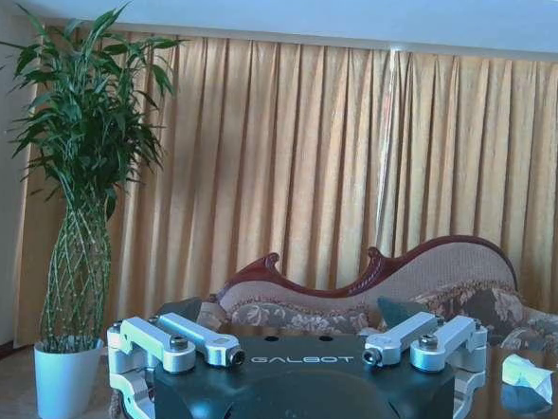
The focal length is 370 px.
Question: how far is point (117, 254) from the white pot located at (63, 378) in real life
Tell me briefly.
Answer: ~3.2 feet

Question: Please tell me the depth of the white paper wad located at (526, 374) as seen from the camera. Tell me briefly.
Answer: 2.1 feet, roughly.

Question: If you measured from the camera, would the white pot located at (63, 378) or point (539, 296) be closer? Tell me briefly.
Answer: That would be the white pot located at (63, 378).

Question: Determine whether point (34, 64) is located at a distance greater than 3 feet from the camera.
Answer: yes

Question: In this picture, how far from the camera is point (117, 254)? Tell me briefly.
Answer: It's about 8.6 feet away.

